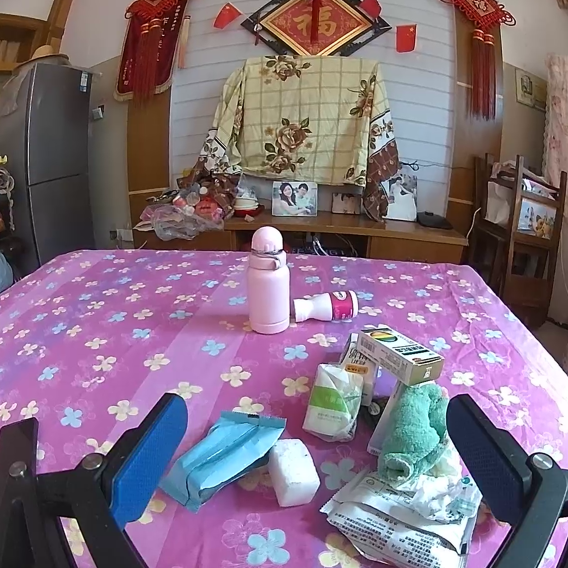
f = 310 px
If the camera turned toward the pink flowered cloth near (87, 340) and badly overshot, from which edge of the view would the pink flowered cloth near (87, 340) leave, left or right?
=> Right
Trimming the picture strip by strip from its bottom, does the blue pouch survive longer than the pink flask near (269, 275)?
=> No
With y measured upward from the image's bottom edge, which of the pink flask or the white foam block near (291, 468) comes first when sorting by y ascending?
=> The white foam block
The small carton near (413, 363) would end up on which side, right or left, if the picture were turned through 360°?
=> Right
